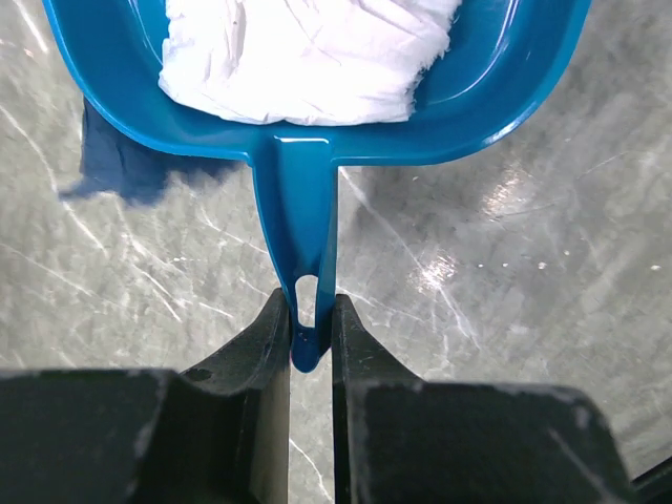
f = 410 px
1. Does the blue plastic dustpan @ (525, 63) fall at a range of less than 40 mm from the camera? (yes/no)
no
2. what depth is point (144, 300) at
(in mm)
239 mm
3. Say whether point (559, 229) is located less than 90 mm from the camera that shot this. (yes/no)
no
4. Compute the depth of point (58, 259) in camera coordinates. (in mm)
242 mm
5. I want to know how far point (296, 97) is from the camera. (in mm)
98 mm
